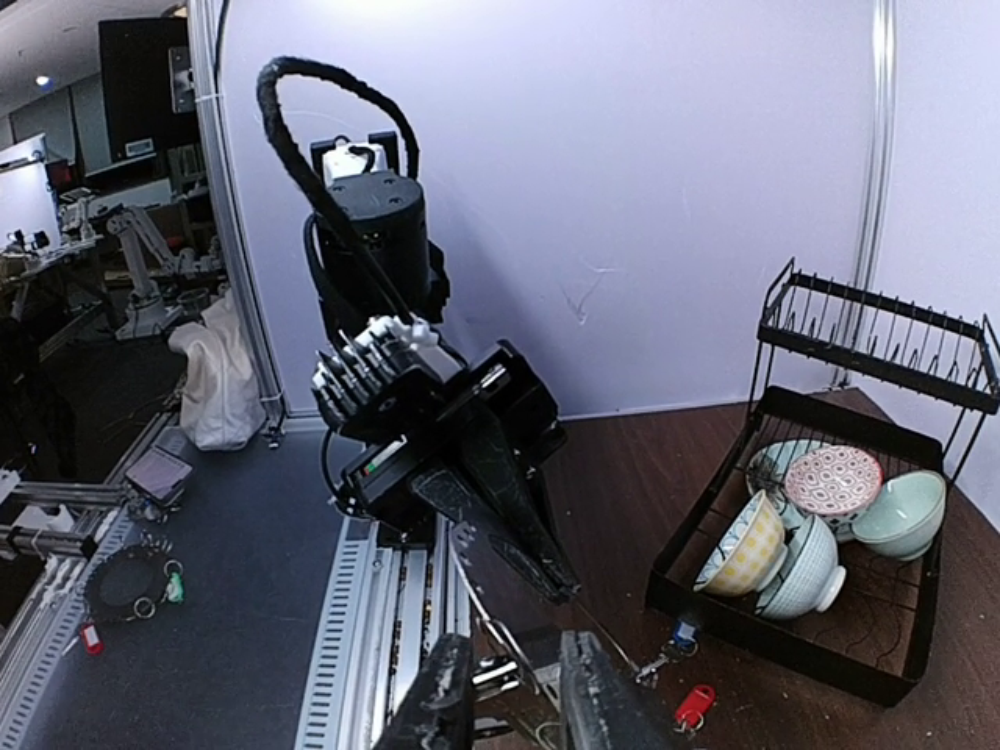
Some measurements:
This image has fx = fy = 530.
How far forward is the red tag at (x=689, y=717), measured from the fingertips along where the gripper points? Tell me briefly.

The red tag at (x=689, y=717): 16.3 centimetres.

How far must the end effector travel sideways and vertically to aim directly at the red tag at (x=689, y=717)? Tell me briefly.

Just 15.7 centimetres right and 33.9 centimetres down.

